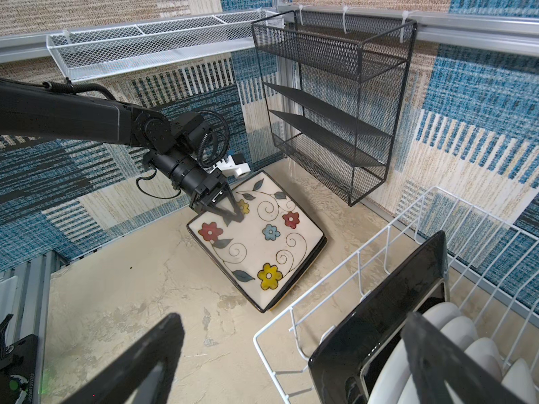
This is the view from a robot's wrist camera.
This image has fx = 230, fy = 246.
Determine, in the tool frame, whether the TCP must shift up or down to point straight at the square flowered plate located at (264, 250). Down
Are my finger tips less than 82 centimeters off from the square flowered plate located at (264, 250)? Yes
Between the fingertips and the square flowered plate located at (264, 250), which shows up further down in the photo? The fingertips
